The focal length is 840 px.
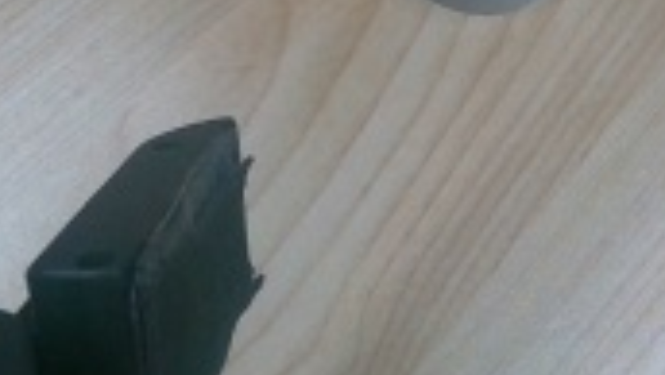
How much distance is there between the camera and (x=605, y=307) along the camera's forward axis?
179mm

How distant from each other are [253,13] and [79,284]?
0.14m

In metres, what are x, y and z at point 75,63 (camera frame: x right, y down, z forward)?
(-0.058, -0.028, 0.199)

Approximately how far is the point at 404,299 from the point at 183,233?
100 mm

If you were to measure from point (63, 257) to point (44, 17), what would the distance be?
14.0 centimetres

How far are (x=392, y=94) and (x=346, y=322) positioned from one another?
5.5cm

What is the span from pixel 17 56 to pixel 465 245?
0.11m

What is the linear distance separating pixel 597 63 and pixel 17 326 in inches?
6.34

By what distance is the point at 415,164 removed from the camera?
7.51 inches

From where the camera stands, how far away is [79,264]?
0.250ft

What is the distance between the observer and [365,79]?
0.20m

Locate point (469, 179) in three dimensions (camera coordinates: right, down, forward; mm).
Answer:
(32, -2, 190)

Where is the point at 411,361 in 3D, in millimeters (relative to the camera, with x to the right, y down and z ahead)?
(17, 36, 174)

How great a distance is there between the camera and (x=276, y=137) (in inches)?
7.59

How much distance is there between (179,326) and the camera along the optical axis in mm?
84

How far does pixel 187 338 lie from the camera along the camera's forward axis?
85 millimetres

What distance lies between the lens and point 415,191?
188mm

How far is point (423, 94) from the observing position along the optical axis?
0.648ft
